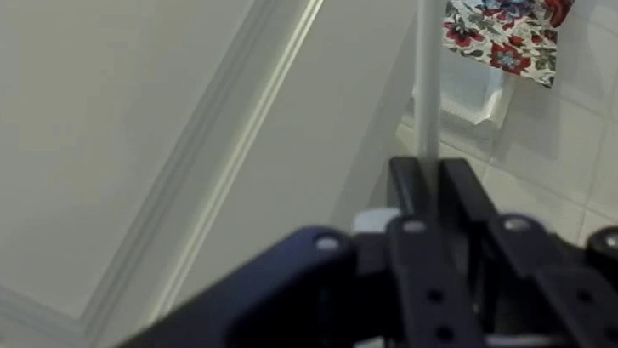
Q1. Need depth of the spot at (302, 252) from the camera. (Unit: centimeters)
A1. approx. 12 cm

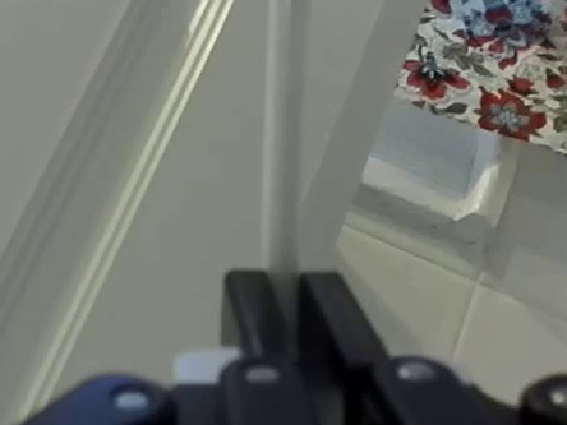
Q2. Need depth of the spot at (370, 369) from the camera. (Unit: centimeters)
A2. approx. 14 cm

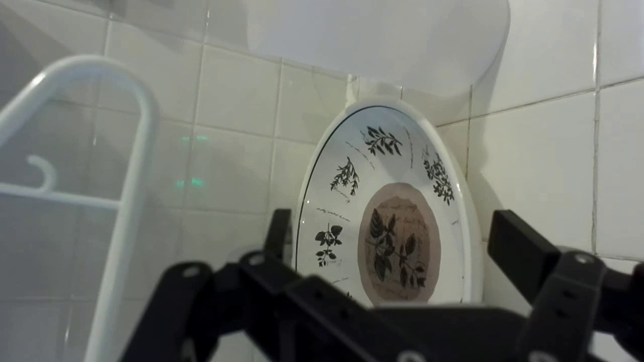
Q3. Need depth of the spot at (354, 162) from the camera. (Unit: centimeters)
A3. approx. 49 cm

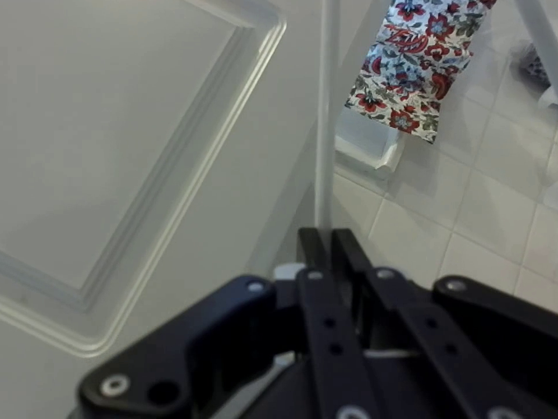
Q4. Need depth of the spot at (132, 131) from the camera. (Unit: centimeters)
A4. approx. 26 cm

